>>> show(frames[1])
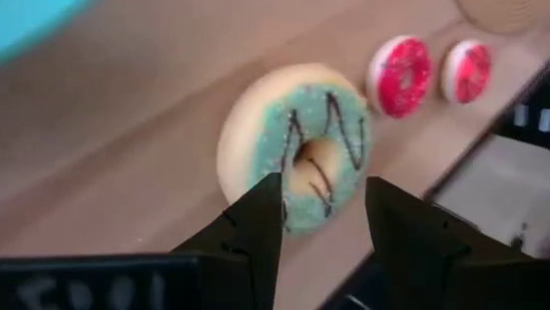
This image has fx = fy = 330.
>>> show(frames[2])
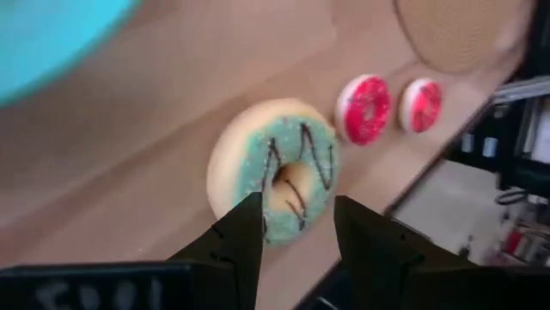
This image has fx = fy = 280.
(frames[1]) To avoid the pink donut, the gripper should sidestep left.
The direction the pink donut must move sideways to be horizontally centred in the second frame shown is left.
